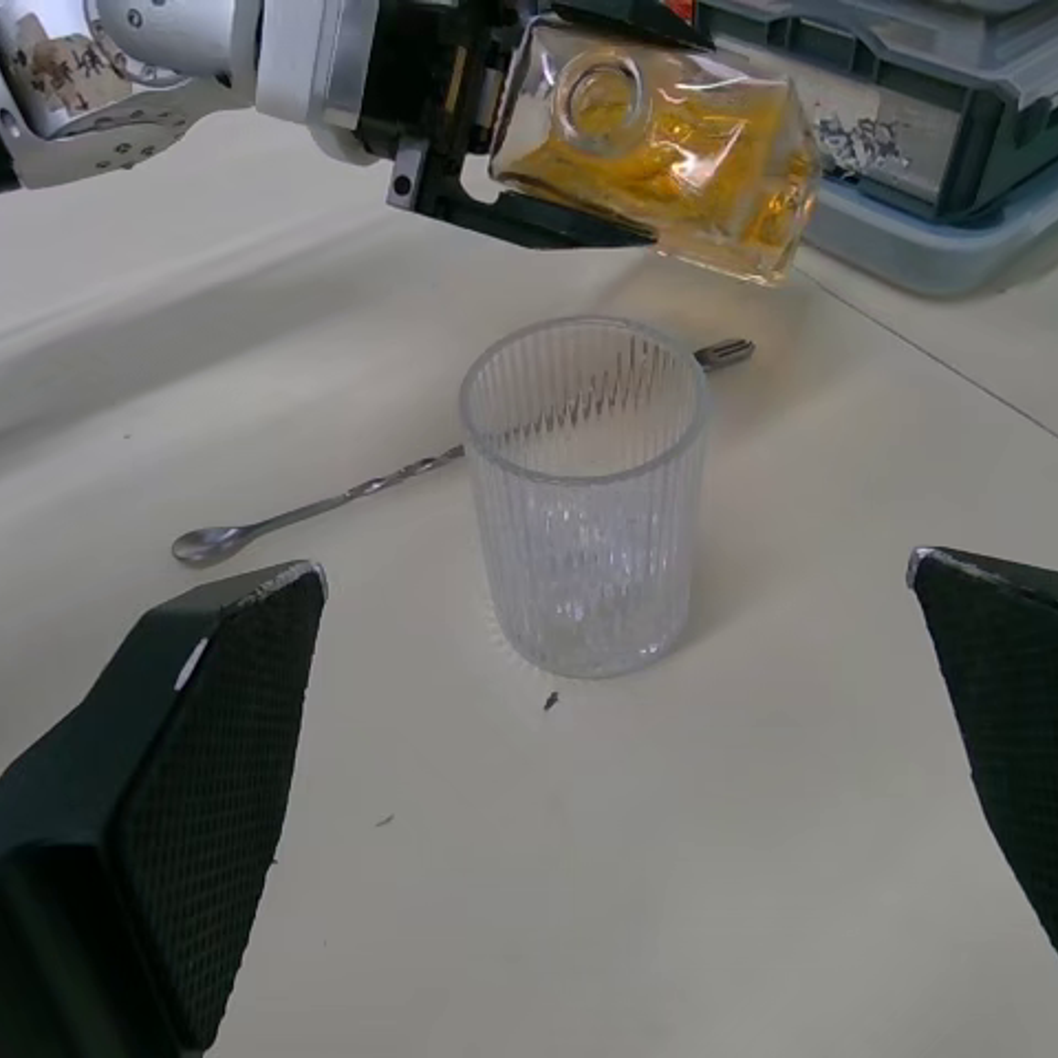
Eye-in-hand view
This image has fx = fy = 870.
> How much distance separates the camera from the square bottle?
Roughly 9 inches.
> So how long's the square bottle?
Roughly 4 inches.
